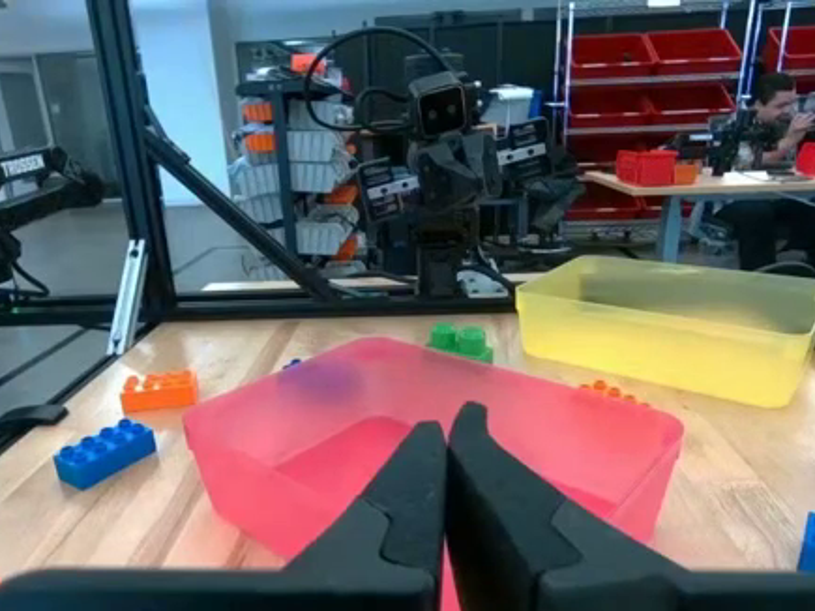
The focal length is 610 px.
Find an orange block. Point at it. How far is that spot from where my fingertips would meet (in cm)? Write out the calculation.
Where the fingertips would meet: pixel (438, 443), depth ≈ 10.9 cm
Orange block: pixel (165, 390), depth ≈ 54.4 cm
Ahead = object depth − fingertip depth = 54.4 − 10.9 = 43.5 cm
Right of the fingertips ≈ -20.3 cm
Down from the fingertips ≈ 2.7 cm
Total distance = √(ahead² + right² + down²) = √(43.5² + (-20.3)² + 2.7²) = 48.1 cm
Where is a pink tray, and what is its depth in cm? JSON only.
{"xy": [295, 437], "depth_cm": 45.3}
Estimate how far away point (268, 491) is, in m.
0.327
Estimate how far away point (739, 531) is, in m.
0.351
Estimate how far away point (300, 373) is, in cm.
44.7
